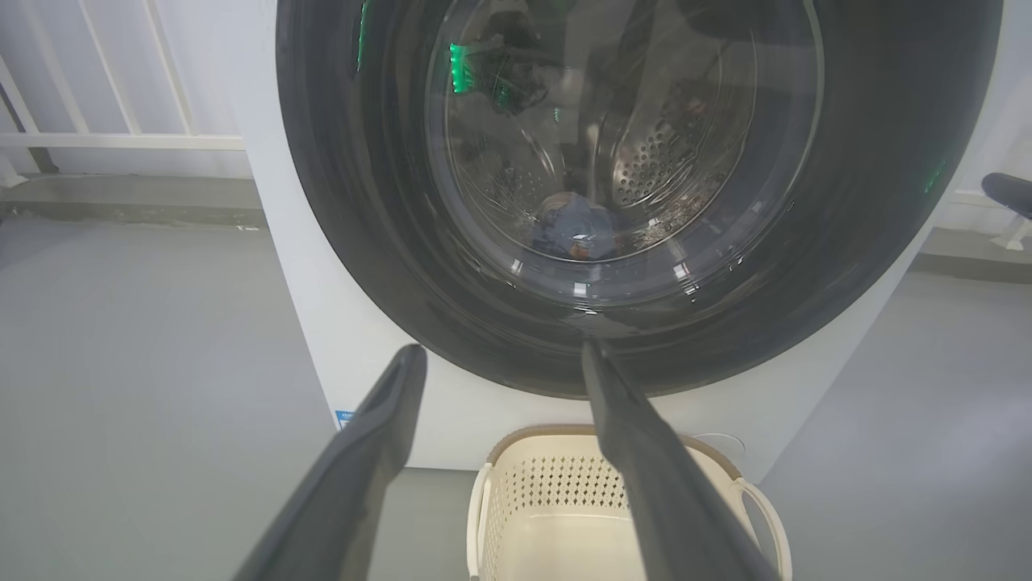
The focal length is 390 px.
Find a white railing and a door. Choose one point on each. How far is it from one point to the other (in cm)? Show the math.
White railing: at (122, 140), depth: about 111.4 cm
Door: at (339, 243), depth: about 30.7 cm
Offset across the image: about 111.3 cm
Depth offset = 111.4 - 30.7 = 80.7 cm
Straight-line distance = sqrt(offset across the image^2 + depth offset^2) = sqrt(111.3^2 + 80.7^2) = 137.5 cm
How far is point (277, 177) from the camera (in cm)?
30.4
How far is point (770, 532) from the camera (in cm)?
35.5
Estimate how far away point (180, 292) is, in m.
0.847
